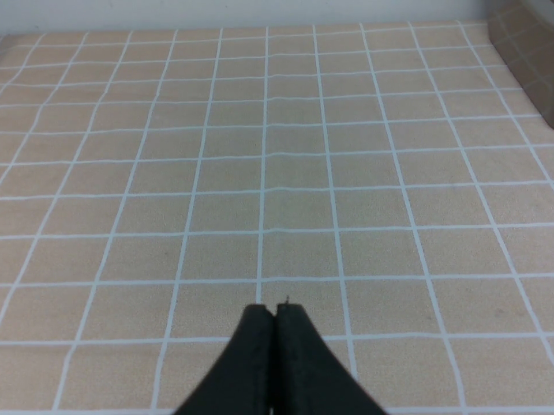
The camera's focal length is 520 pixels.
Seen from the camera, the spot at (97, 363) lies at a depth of 25.4 centimetres.
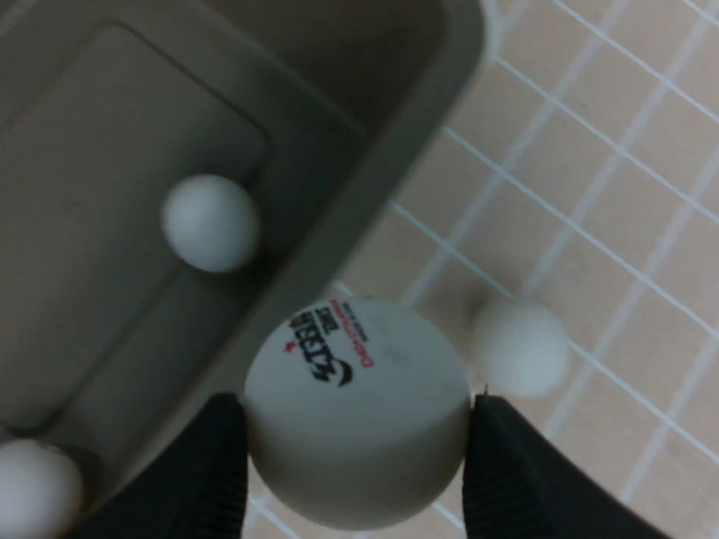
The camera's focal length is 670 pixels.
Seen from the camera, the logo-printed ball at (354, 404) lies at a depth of 10.2 centimetres.
